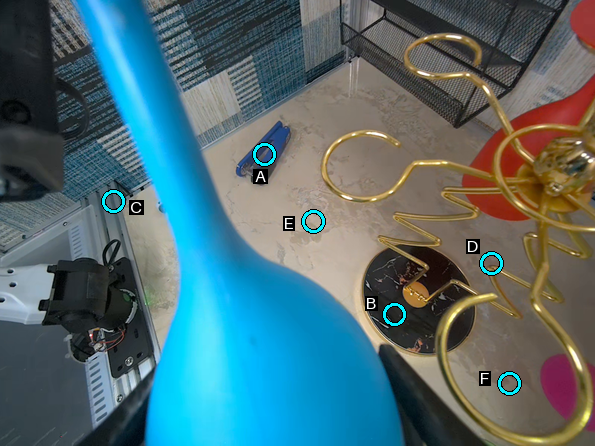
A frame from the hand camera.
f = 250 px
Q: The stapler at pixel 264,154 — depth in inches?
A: around 21.2 inches
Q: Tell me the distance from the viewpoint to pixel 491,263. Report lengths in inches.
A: around 16.3 inches
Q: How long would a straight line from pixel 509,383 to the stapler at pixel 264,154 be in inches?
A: around 20.3 inches
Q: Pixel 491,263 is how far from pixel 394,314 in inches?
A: around 7.0 inches
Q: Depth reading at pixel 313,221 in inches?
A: around 19.0 inches
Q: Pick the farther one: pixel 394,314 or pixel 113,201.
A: pixel 113,201
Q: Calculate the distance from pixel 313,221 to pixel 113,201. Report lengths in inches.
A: around 18.8 inches
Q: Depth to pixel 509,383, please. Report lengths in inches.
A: around 13.6 inches
